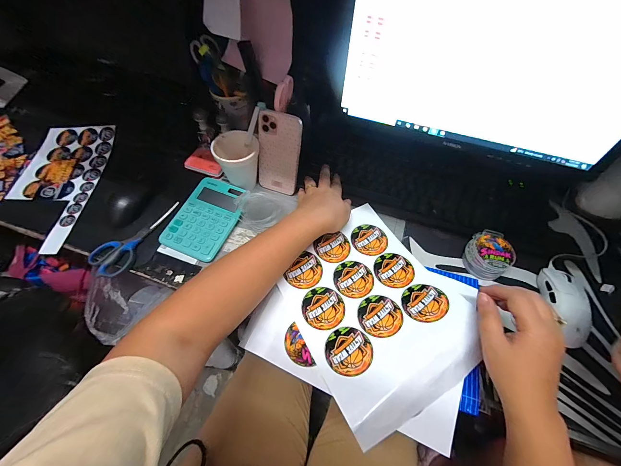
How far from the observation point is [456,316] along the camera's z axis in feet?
1.149

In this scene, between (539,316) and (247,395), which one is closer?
(539,316)

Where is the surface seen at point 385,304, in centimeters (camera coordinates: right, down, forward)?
(10.4, 10.1, 38.3)

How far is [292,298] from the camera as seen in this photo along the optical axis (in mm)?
380

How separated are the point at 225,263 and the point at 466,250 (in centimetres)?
38.0

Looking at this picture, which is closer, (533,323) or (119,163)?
(533,323)

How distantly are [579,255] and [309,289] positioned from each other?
474 mm

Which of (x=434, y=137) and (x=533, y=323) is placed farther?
(x=434, y=137)

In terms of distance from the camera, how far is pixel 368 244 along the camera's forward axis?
0.444m

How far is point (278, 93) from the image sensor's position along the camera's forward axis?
427mm

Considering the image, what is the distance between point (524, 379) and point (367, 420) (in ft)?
0.543

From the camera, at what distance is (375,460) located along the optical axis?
43.9 cm

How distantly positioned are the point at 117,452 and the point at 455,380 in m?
0.341

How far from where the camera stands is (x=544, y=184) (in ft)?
1.673

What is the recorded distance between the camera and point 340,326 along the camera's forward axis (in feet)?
1.210

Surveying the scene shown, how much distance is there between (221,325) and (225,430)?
0.917 ft

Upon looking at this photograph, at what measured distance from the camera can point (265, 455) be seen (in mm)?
450

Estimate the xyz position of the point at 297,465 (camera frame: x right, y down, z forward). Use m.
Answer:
(-0.022, 0.396, 0.466)

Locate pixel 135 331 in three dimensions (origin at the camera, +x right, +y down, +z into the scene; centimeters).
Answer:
(-16.7, 9.4, 26.2)

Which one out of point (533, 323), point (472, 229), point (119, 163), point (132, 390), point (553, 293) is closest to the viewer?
point (132, 390)

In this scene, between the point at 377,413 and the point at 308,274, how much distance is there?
0.189 m

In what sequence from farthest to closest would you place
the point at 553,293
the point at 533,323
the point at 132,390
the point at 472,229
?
the point at 472,229
the point at 553,293
the point at 533,323
the point at 132,390

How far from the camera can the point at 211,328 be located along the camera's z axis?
294 mm
